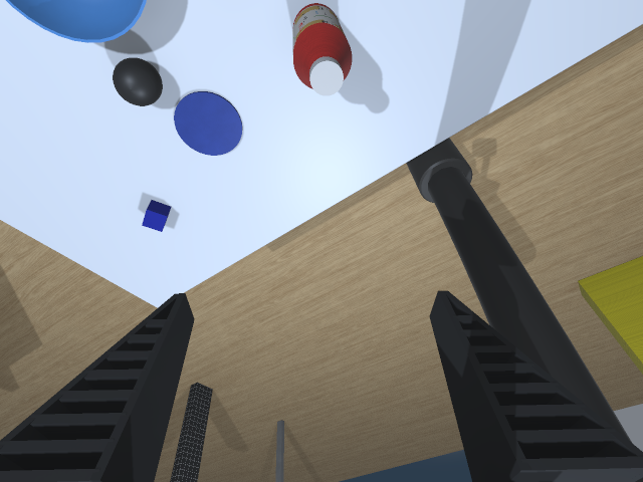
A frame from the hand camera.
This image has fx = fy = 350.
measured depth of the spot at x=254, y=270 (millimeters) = 1742
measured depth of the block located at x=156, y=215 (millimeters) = 593
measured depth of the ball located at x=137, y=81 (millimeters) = 425
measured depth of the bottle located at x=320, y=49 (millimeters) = 323
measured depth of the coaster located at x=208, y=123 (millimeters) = 516
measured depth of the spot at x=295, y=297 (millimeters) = 1907
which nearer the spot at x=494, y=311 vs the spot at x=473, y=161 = spot at x=494, y=311
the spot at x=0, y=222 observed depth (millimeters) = 1452
